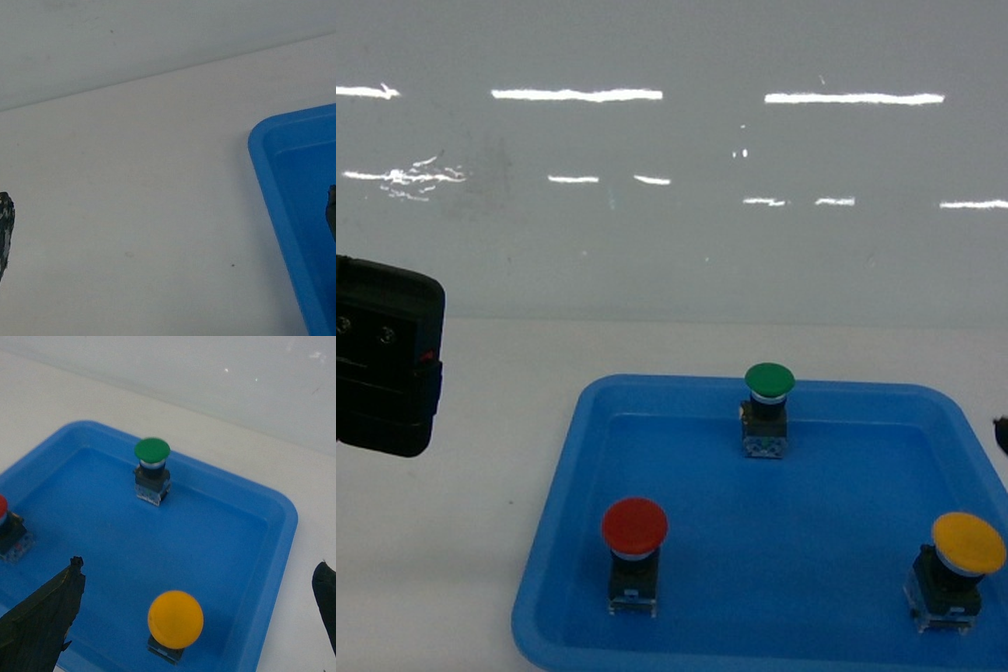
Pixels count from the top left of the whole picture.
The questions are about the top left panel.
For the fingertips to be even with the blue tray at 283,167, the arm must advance 0.21 metres.
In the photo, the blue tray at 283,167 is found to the right of the gripper.
